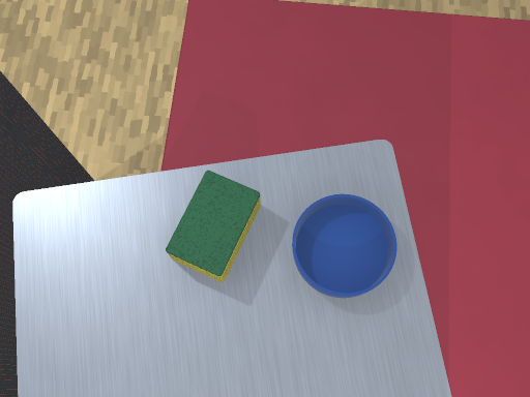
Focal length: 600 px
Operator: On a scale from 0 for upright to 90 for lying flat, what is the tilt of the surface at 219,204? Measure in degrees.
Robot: 90°.
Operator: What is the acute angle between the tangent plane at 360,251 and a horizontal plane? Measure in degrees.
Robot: 0°.
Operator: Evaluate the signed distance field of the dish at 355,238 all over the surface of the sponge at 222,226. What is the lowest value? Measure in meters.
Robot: 0.040 m.
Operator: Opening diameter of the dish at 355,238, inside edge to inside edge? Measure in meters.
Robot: 0.090 m.
